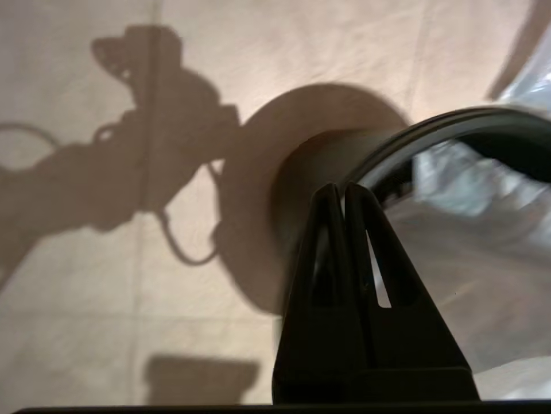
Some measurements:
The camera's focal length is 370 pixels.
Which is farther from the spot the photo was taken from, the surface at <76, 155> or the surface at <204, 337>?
the surface at <204, 337>

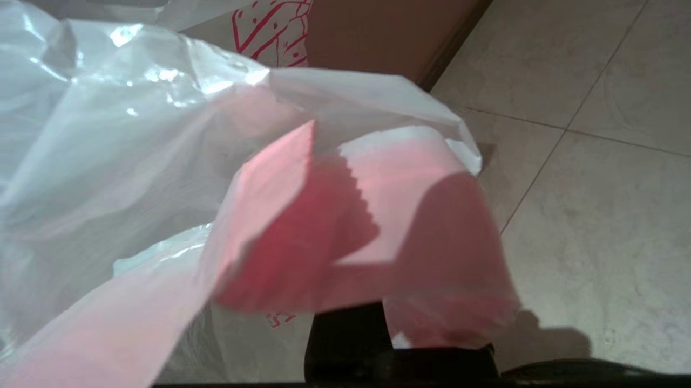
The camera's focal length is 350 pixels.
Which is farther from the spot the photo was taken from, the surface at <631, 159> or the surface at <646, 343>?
the surface at <631, 159>

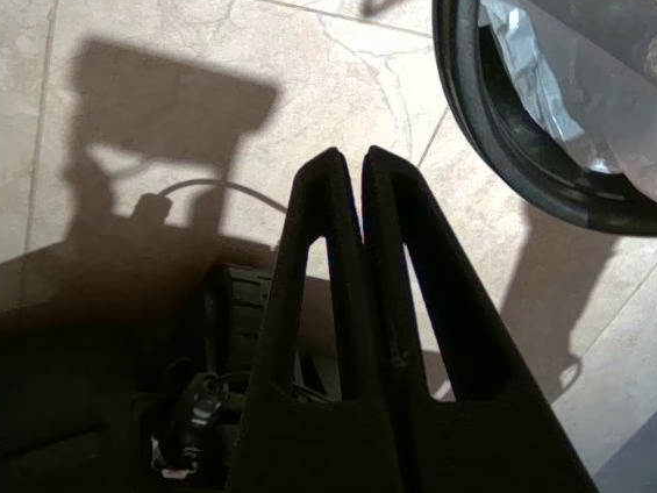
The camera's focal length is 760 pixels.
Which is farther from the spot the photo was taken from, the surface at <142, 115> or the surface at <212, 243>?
the surface at <212, 243>

